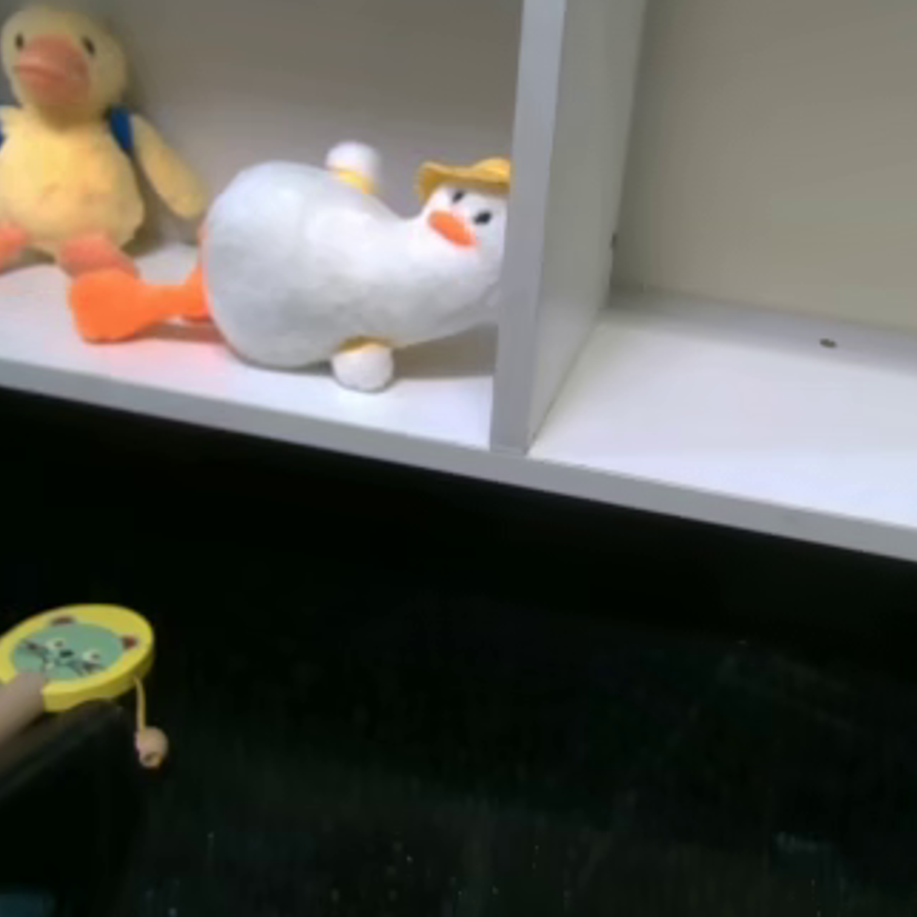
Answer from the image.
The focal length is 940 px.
After img = np.flipud(img), which side of the yellow duck is the goose on, right or left?
Answer:
right
A robot computes the horizontal offset from the yellow duck to the goose in image pixels, with x increasing rightward. Is that offset positive or negative?
Answer:
positive
